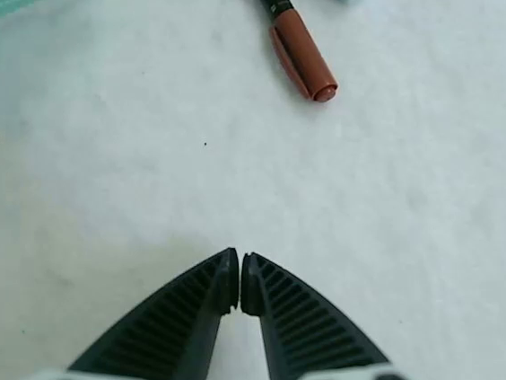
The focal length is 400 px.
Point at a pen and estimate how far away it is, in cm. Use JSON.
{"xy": [296, 48], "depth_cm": 16.8}
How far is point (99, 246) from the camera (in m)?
0.156
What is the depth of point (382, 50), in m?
0.177
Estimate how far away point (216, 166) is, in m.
0.164
